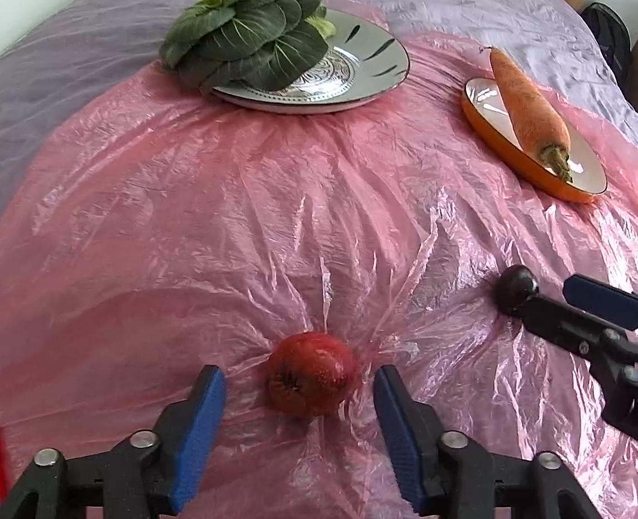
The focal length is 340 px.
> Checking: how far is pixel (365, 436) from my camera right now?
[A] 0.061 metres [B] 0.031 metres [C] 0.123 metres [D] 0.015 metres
C
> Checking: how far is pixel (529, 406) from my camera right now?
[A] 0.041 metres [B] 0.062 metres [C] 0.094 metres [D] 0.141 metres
D
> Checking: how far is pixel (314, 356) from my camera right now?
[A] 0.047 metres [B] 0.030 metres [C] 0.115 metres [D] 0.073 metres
C
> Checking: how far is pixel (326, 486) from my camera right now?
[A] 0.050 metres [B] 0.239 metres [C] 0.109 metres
C
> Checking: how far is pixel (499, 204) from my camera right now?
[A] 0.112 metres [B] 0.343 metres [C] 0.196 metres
C
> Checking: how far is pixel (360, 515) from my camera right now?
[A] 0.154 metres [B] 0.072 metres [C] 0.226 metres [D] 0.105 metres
D
